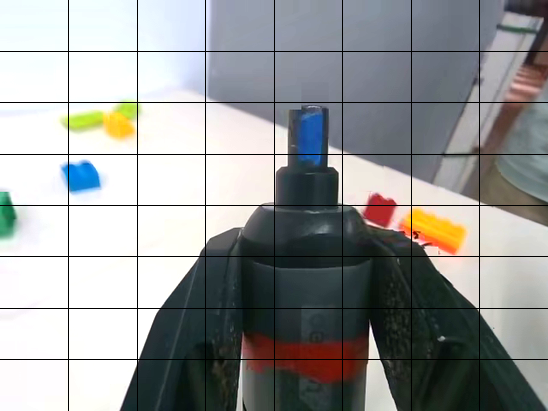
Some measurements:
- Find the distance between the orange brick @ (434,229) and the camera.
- 35.8 cm from the camera.
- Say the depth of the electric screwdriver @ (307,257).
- Approximately 7.6 cm.
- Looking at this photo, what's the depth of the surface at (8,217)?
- Roughly 28.4 cm.
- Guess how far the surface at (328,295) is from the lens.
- Looks like 7.6 cm.
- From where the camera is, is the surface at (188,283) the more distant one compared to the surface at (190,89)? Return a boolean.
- false
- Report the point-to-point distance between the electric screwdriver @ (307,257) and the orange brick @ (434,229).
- Straight line: 32.5 cm.
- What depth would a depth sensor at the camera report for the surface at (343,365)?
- Around 8.0 cm.
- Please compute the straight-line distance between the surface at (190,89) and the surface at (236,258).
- About 75.0 cm, straight-line.
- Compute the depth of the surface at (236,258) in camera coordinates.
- That's 8.0 cm.
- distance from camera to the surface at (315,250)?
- 7.6 cm.
